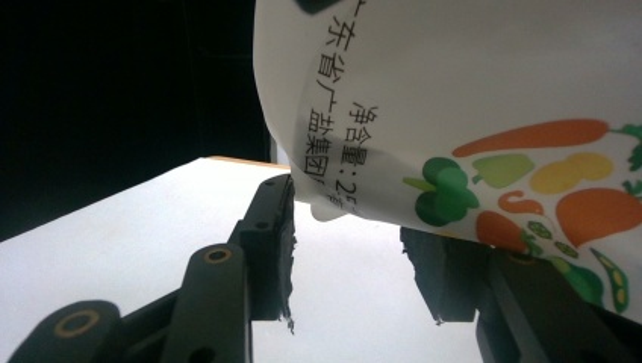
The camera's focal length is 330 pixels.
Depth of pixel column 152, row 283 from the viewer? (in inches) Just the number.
11.1
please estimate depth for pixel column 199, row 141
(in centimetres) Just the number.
139.4
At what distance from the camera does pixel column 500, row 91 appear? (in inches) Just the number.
2.4
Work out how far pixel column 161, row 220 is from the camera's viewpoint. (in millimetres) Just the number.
383
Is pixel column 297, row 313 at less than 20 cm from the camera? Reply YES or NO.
NO
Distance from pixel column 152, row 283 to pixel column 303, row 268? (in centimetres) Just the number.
13.1
